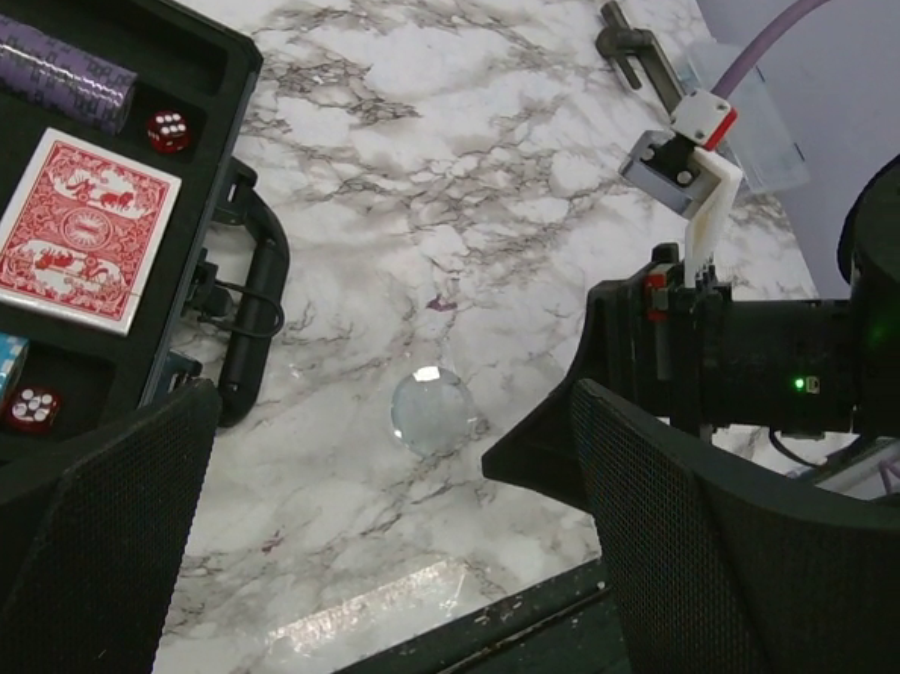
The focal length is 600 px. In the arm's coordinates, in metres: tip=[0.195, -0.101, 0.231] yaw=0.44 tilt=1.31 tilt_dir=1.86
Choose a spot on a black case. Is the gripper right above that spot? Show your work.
Black case: pixel (197, 68)
Going straight down, the gripper lands at: (214, 489)
Error right in the image ≈ -0.050 m
Error up in the image ≈ 0.251 m
Image right, in the arm's axes = (cos(yaw), sin(yaw)) = (cos(0.44), sin(0.44)) = (0.905, 0.426)
Image up, in the arm's axes = (-sin(yaw), cos(yaw)) = (-0.426, 0.905)
Move = error right × image right + error up × image up = -0.050 × (0.905, 0.426) + 0.251 × (-0.426, 0.905) = (-0.152, 0.206) m
Target = tip + move = (0.195, -0.101) + (-0.152, 0.206) = (0.043, 0.105) m
Distance to move = √((-0.152)² + 0.206²) = 0.256 m
Lined up (within 0.02 m)? 0.256 ≥ 0.02, so no
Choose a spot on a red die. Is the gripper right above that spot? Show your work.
Red die: pixel (167, 129)
Going straight down, the gripper lands at: (214, 489)
Error right in the image ≈ -0.059 m
Error up in the image ≈ 0.186 m
Image right, in the arm's axes = (cos(yaw), sin(yaw)) = (cos(0.44), sin(0.44)) = (0.905, 0.426)
Image up, in the arm's axes = (-sin(yaw), cos(yaw)) = (-0.426, 0.905)
Move = error right × image right + error up × image up = -0.059 × (0.905, 0.426) + 0.186 × (-0.426, 0.905) = (-0.133, 0.143) m
Target = tip + move = (0.195, -0.101) + (-0.133, 0.143) = (0.062, 0.042) m
Distance to move = √((-0.133)² + 0.143²) = 0.195 m
Lined up (within 0.02 m)? 0.195 ≥ 0.02, so no
